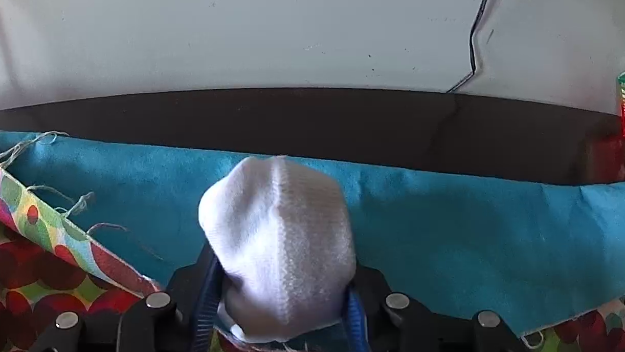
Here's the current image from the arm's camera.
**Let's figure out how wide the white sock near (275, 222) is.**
The breadth of the white sock near (275, 222) is about 42mm.

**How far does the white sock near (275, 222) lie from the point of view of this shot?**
From the viewpoint of this photo, the white sock near (275, 222) is 89mm away.

